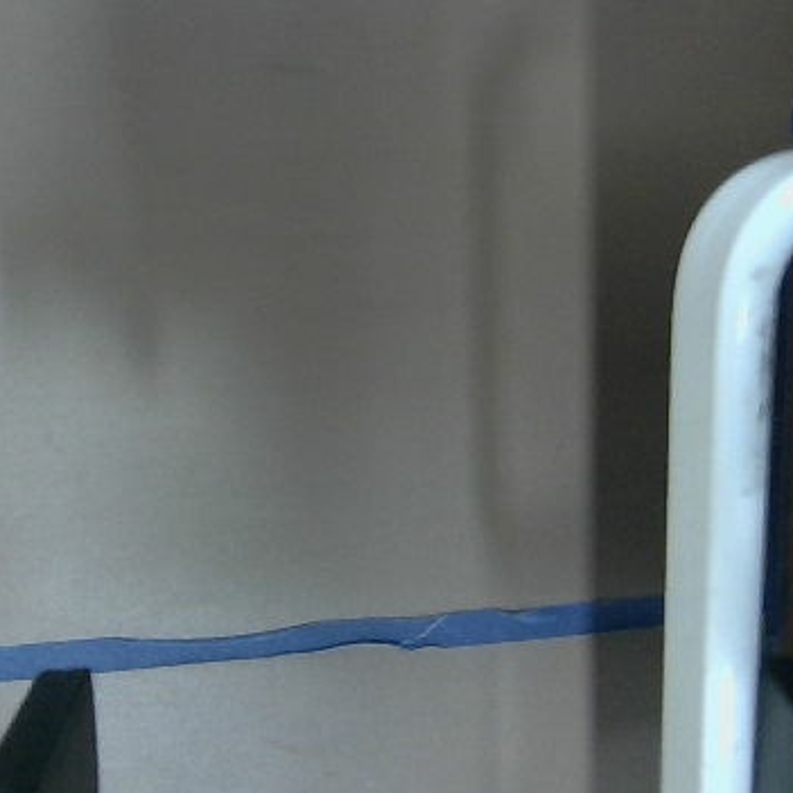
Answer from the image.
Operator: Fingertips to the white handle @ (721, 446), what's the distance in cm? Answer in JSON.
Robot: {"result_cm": 6.0}
